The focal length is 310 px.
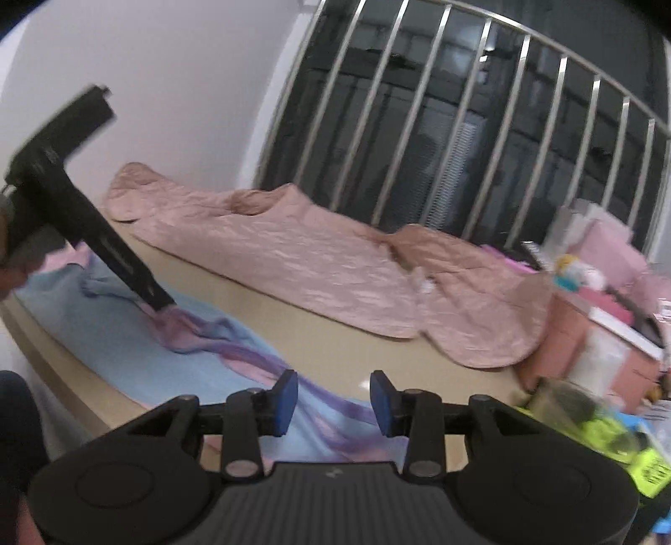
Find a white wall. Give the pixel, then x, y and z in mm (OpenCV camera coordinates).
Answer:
[167, 84], at (-406, -533, 536)

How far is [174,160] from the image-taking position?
27.77 inches

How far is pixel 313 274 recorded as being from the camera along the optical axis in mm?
506

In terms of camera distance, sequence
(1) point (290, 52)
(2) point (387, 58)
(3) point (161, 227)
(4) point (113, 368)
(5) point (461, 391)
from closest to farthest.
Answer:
(4) point (113, 368)
(5) point (461, 391)
(3) point (161, 227)
(2) point (387, 58)
(1) point (290, 52)

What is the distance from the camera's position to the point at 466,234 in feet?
2.75

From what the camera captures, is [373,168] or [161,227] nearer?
[161,227]

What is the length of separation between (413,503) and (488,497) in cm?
1.4

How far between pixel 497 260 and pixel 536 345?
0.876 ft

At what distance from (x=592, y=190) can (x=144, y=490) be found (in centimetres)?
115.1

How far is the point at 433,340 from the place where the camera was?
16.61 inches

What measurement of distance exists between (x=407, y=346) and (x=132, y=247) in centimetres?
43.0

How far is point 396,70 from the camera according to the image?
0.79 metres

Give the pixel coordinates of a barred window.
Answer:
[461, 125]

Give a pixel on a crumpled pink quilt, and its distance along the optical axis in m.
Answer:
(313, 268), 0.536 m

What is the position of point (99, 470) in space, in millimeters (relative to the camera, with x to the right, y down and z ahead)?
(-49, 35, 44)

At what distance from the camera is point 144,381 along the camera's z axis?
0.571 feet

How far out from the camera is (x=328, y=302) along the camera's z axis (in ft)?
1.39

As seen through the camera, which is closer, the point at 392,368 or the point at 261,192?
the point at 392,368

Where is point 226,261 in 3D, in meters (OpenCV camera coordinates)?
(-0.161, -0.062, 0.439)

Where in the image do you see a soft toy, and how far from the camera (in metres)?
(574, 272), 0.422 metres

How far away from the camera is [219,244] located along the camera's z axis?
493 millimetres
